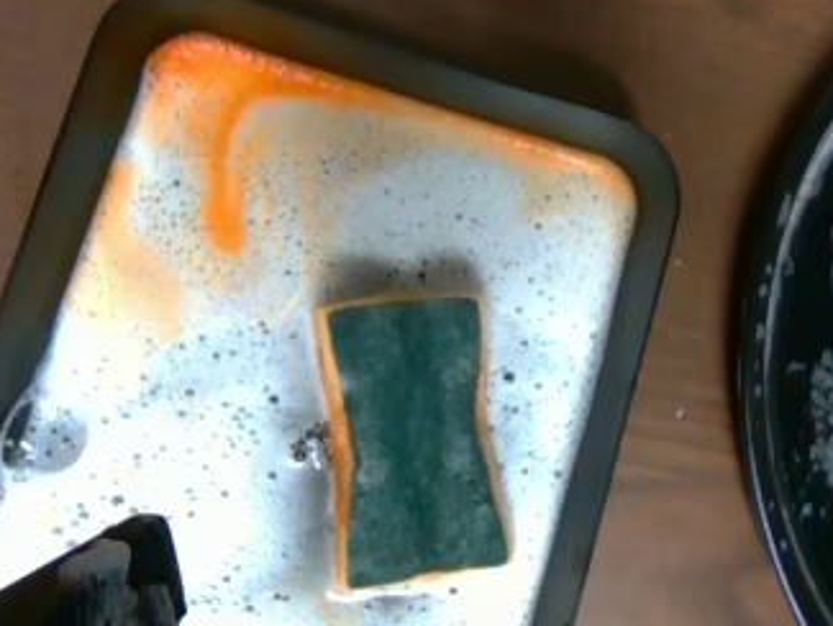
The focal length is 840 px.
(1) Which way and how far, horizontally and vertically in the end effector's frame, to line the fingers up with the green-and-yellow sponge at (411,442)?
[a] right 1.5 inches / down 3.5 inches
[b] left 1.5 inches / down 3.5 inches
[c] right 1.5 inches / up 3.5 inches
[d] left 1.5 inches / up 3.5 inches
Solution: b
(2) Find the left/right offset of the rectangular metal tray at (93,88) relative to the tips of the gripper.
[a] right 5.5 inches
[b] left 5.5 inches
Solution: b
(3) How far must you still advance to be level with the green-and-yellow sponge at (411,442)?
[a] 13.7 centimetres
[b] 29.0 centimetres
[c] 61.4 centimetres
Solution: a
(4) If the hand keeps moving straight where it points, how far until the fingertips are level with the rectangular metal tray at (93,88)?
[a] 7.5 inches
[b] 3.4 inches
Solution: a
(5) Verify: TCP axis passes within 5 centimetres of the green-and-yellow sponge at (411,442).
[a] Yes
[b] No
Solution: b
